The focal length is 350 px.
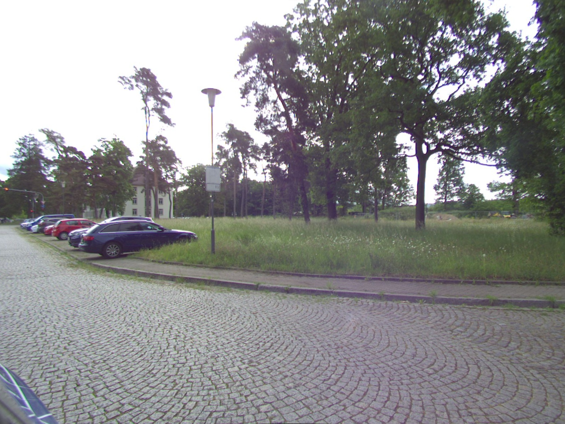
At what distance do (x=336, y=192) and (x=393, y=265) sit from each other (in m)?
31.9

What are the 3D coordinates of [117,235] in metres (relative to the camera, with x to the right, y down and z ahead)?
(-6.39, 0.90, 13.94)

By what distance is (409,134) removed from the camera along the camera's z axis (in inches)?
913

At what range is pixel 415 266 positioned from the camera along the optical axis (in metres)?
8.70

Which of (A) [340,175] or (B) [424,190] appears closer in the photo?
(B) [424,190]

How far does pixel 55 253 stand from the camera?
17.4 metres

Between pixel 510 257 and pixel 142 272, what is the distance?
34.0 feet

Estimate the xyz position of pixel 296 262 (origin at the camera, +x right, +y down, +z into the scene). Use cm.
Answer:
(39, 134, 963)

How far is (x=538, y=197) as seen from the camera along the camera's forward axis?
41.1m

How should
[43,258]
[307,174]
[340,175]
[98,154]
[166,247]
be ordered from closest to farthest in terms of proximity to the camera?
[166,247], [43,258], [307,174], [340,175], [98,154]

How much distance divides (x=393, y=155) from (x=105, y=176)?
224 feet

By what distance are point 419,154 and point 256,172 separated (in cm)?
5760

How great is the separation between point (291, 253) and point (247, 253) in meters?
1.38

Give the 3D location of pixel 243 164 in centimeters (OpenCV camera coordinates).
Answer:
(-819, -978, 7457)

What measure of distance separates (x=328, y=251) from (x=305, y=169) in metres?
26.4

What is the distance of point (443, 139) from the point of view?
22482 mm

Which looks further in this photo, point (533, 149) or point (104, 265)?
point (533, 149)

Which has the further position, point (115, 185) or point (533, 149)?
point (115, 185)

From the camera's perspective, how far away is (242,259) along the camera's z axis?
10175 mm

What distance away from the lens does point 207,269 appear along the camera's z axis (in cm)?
1025

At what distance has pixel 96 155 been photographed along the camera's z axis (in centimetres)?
7488

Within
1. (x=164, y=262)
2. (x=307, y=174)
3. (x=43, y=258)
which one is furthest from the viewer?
(x=307, y=174)

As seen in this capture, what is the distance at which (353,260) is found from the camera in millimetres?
9456
